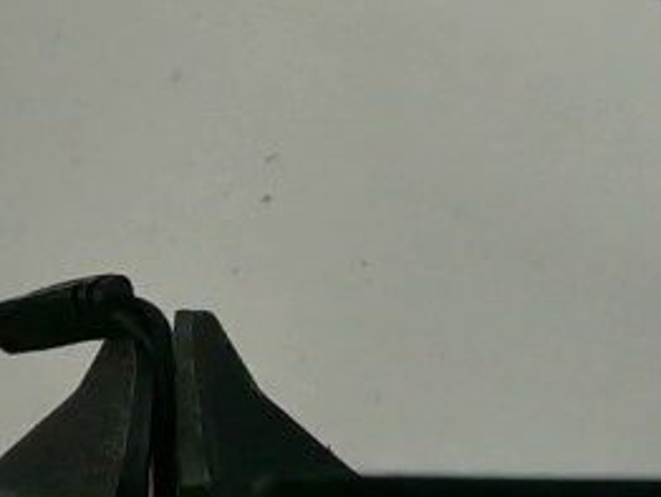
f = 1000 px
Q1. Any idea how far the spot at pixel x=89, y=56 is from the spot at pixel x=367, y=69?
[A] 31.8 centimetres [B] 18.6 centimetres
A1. B

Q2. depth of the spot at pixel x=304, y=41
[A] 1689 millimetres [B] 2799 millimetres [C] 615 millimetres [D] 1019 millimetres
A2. C

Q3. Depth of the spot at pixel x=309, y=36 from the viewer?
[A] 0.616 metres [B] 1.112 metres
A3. A

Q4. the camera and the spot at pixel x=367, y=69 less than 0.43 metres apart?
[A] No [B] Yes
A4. A

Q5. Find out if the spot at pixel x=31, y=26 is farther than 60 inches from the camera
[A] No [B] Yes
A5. A

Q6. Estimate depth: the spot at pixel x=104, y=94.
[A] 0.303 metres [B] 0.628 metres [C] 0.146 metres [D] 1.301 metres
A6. B

